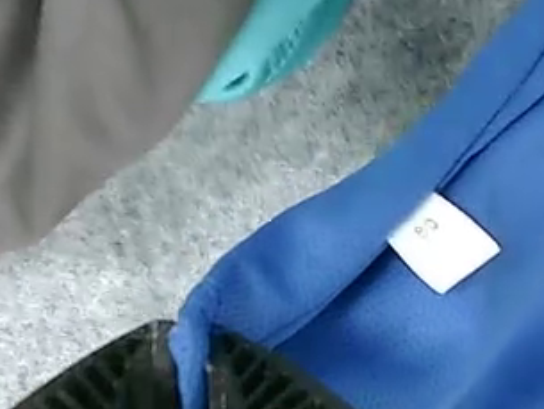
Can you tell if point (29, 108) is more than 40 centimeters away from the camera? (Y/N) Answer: N
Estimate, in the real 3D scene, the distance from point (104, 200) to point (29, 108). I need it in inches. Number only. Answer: 2.4
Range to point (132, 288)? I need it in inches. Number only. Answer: 9.2
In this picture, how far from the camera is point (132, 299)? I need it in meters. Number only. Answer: 0.235
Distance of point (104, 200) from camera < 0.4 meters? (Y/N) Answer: Y
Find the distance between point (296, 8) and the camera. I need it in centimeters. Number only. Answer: 17.8
